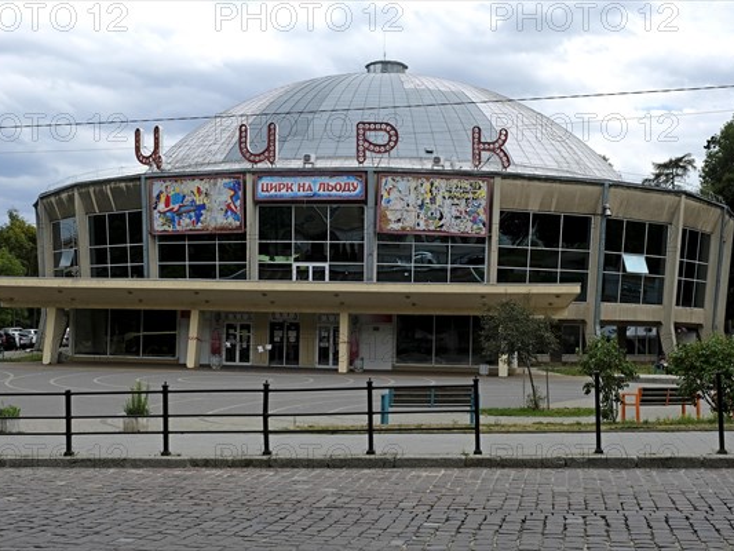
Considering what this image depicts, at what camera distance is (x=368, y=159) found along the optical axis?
171 feet

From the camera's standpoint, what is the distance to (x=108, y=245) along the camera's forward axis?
177 ft

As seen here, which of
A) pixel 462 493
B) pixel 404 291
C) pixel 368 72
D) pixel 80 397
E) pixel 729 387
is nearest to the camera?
pixel 462 493

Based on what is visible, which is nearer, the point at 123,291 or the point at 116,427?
the point at 116,427

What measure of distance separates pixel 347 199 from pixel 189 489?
1441 inches

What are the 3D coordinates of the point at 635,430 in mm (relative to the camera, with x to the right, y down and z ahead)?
(5145, 2969, 17554)

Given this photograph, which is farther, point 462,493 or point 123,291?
point 123,291

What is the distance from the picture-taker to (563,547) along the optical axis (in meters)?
7.98

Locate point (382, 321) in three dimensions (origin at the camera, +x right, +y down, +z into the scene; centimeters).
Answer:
(80, 246, 4852)

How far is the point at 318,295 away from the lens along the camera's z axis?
45.1 meters

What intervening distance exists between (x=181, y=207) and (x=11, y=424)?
32400 mm

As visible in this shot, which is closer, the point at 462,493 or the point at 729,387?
the point at 462,493

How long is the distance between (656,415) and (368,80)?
1776 inches

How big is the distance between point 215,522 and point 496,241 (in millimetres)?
40771

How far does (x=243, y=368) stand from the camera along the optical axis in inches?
1882

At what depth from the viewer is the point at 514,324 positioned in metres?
26.1

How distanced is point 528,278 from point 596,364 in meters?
29.1

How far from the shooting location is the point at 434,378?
41.7 meters

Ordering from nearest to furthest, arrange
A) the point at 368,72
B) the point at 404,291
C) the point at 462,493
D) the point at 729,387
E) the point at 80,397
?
1. the point at 462,493
2. the point at 729,387
3. the point at 80,397
4. the point at 404,291
5. the point at 368,72

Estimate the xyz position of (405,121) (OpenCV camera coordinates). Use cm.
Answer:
(242, -964, 5724)

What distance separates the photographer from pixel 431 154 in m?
54.2

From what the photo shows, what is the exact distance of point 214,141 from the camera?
195 ft

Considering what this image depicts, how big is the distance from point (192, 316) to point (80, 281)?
5.97 meters
